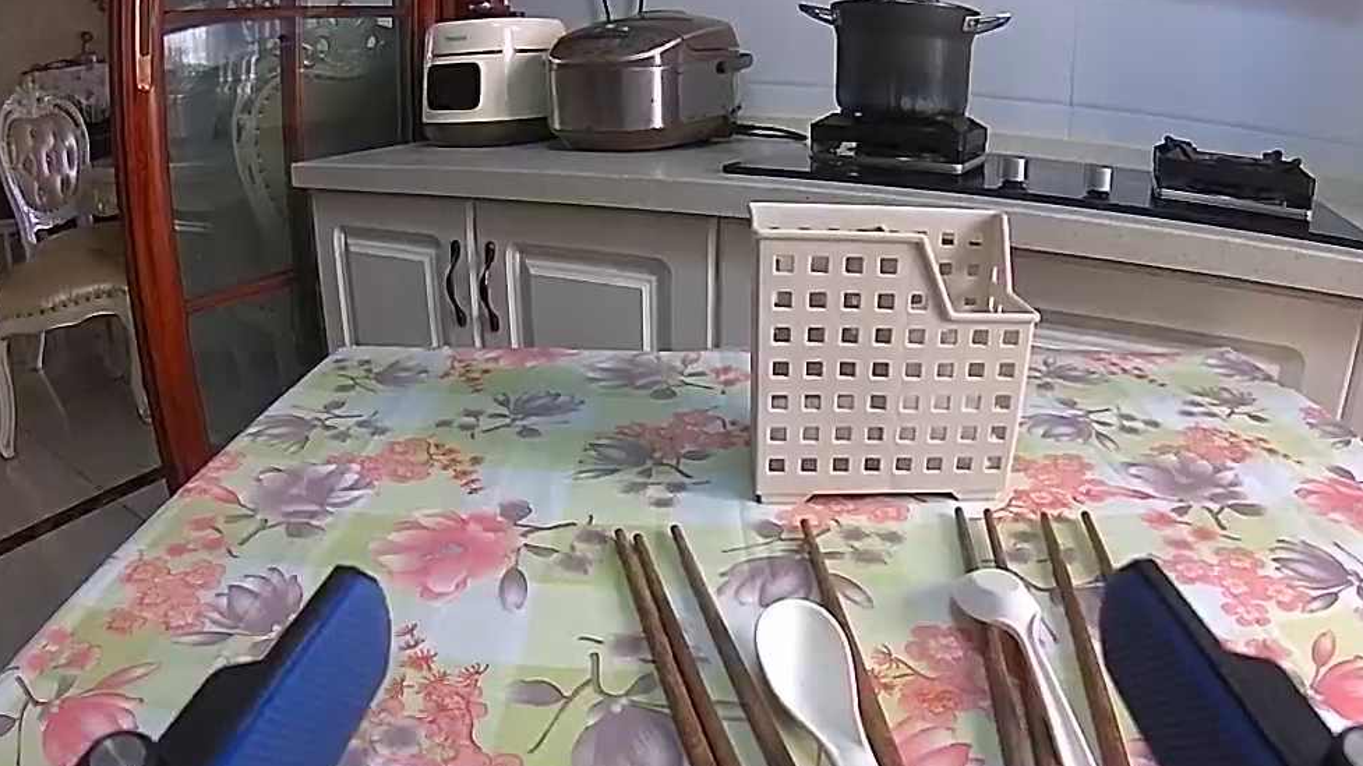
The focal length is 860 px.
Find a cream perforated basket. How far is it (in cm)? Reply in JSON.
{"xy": [893, 324], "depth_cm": 42.7}
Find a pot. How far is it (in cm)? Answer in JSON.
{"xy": [901, 53], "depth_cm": 108.1}
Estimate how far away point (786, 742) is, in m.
0.29
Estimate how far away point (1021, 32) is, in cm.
133.4
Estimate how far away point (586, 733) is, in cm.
28.9
